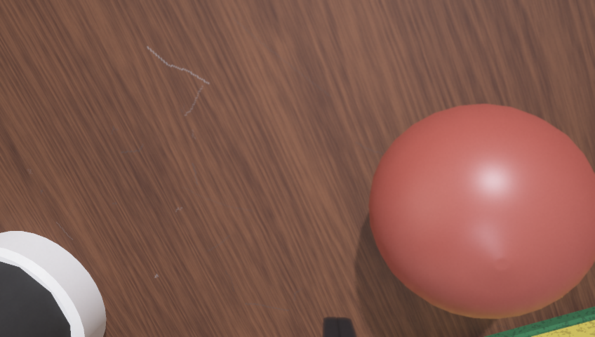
Question: Tell me which of the ball located at x=485, y=211 and the spot at pixel x=249, y=332 sits nearer to the lens.
Answer: The ball located at x=485, y=211.

Question: Of the spot at pixel x=19, y=198 and the spot at pixel x=128, y=61, which sits deeper in the scene?
Answer: The spot at pixel x=19, y=198.

Question: what depth is the spot at pixel x=365, y=53 at
(in cm)
Answer: 14.9 centimeters.

Question: What's the depth to the spot at pixel x=281, y=24 in cm?
Answer: 15.3 centimeters.

Question: What's the depth of the spot at pixel x=199, y=316 in this frame in cm?
Answer: 20.9 centimeters.

Question: i need the depth for the spot at pixel x=420, y=109
(in cm)
Answer: 15.1 centimeters.

